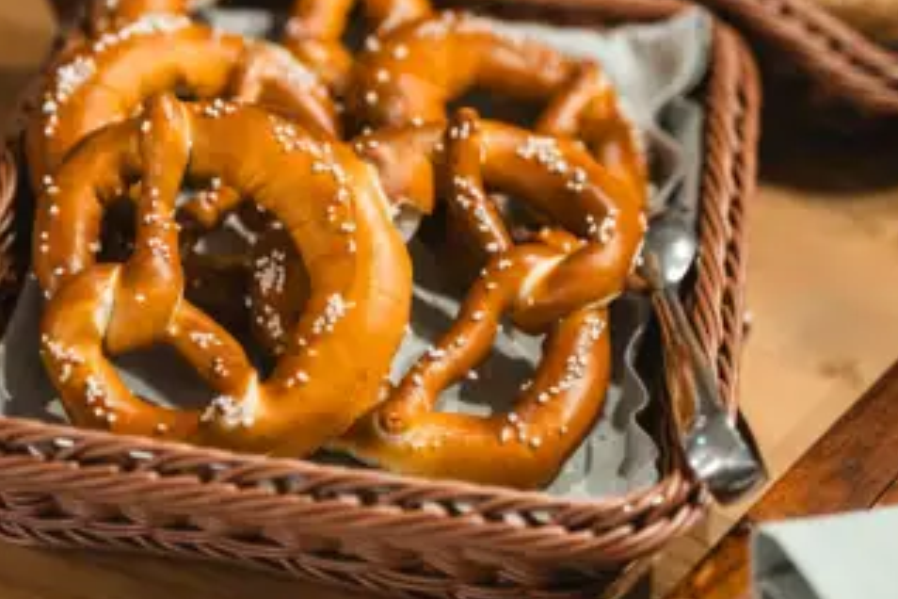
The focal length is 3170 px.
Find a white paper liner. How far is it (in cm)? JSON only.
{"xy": [676, 185], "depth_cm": 131.4}
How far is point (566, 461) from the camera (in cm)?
119.0
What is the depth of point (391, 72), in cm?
130.1
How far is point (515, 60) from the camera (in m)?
1.323
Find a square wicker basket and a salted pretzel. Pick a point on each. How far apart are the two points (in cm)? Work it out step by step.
Square wicker basket: at (295, 490), depth ≈ 113.0 cm
Salted pretzel: at (159, 295), depth ≈ 117.8 cm
Gap across the image ≈ 8.3 cm
Depth gap = 117.8 - 113.0 = 4.8 cm
Distance = sqrt(gap across the image^2 + depth gap^2) = sqrt(8.3^2 + 4.8^2) = 9.6 cm
